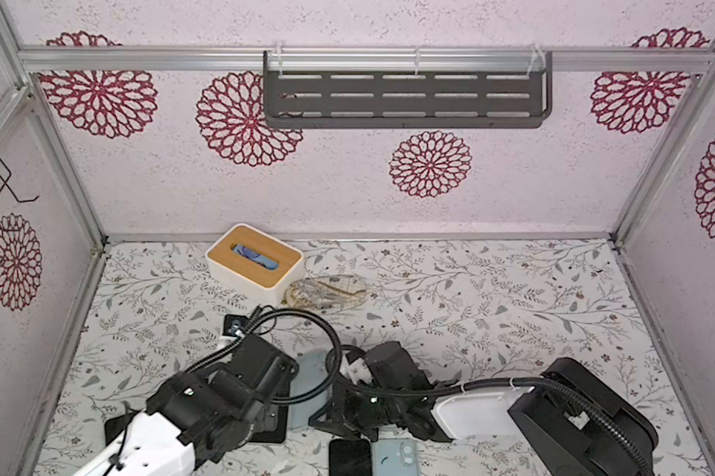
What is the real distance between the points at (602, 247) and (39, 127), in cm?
117.6
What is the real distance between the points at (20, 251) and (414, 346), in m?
0.739
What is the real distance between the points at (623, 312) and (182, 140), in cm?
94.5
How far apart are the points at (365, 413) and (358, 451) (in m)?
0.113
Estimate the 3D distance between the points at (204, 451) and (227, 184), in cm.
74.1
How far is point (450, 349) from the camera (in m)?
1.058
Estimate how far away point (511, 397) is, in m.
0.592
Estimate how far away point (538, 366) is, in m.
1.035
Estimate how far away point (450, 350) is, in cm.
105.5
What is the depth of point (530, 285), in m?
1.159
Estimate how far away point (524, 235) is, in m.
1.265
